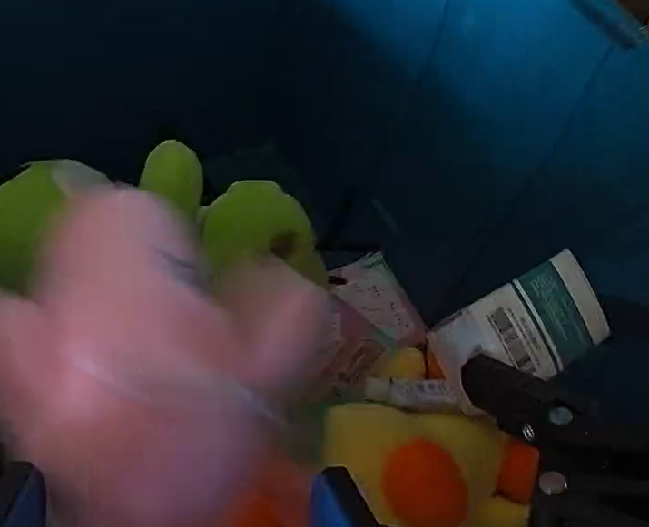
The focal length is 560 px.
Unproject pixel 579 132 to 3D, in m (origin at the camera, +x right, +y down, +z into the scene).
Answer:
(0.121, -0.061, 0.236)

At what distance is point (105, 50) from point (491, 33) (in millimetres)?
229

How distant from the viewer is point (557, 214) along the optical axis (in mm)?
260

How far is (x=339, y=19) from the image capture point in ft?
1.113

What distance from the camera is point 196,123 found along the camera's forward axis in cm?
40.3

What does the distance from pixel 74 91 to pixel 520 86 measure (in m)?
0.265

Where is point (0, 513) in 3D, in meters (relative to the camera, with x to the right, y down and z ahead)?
(-0.057, 0.045, 0.081)

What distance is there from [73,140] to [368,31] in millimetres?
208

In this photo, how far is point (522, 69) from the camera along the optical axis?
0.823ft

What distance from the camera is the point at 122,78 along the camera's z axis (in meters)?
0.339

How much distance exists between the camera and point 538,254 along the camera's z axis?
0.274 metres

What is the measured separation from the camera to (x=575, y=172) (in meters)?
0.245

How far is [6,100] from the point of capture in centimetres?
29.5

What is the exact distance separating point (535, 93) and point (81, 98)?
0.271 m

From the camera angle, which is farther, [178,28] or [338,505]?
[178,28]
